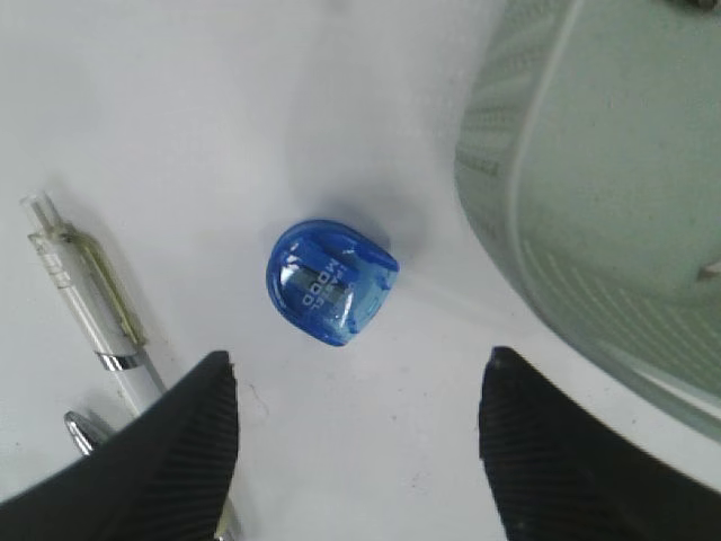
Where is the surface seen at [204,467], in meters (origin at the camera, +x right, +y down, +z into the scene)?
(-0.026, 0.036, 0.093)

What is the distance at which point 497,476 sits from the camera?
107mm

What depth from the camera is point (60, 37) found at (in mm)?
172

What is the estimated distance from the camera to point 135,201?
18.4 cm

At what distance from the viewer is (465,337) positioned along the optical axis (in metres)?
0.205

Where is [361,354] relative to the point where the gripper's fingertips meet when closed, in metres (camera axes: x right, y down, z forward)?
(0.001, 0.013, 0.082)

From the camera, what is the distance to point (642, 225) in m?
0.196

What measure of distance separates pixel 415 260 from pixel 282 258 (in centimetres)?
4.9

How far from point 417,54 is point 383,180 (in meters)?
0.042

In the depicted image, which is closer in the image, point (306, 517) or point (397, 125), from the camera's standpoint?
point (397, 125)

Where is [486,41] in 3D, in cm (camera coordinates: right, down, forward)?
(4.0, -6.8, 18.2)

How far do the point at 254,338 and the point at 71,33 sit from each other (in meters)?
0.114

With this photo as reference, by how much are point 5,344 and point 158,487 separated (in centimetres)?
15.2

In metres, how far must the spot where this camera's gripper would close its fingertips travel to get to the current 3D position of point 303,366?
0.085

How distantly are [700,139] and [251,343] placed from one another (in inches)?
6.72

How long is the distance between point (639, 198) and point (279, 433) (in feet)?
0.506

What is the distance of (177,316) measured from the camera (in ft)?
0.637

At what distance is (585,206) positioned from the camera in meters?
0.193

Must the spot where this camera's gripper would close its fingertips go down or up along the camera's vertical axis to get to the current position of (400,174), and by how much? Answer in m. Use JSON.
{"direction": "up", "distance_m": 0.051}

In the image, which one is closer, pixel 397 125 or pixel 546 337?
pixel 397 125

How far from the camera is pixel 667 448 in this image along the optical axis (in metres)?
0.222

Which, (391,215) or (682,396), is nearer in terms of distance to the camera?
(391,215)

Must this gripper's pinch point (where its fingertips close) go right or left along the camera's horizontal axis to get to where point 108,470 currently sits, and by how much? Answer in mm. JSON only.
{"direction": "left", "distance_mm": 32}

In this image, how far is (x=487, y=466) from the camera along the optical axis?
0.113 m

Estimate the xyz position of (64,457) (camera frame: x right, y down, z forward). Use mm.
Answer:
(-108, 75, 202)
